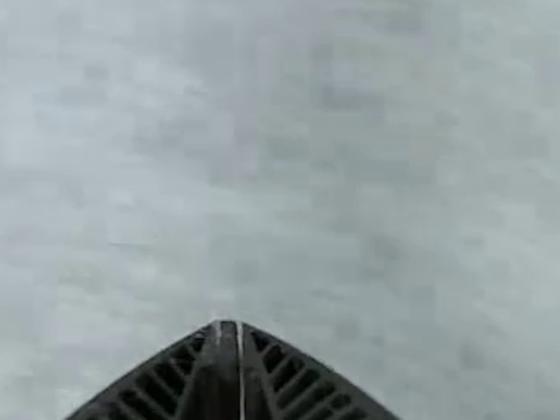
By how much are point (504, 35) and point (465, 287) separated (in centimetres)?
8.2

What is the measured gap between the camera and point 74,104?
22.0 centimetres

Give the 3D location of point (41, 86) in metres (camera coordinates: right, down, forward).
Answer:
(-0.073, -0.038, 0.219)

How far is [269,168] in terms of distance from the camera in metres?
0.22

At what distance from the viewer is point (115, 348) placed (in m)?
0.22

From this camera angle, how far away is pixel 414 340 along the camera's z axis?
0.23 metres

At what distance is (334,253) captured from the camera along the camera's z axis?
0.23 metres

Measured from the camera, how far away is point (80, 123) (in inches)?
8.65

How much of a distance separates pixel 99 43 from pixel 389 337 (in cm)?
12.9

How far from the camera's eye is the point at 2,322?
21.5cm

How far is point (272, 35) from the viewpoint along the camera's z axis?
0.23 metres

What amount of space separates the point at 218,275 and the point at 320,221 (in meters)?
0.04

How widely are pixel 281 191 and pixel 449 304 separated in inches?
2.53

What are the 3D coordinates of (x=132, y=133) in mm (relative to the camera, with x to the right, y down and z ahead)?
(-46, -24, 221)

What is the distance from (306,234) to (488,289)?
0.06 meters

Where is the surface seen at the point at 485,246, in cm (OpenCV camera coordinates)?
(6.6, 1.2, 22.9)

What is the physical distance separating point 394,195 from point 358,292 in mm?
33

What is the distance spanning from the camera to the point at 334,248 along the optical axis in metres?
0.23
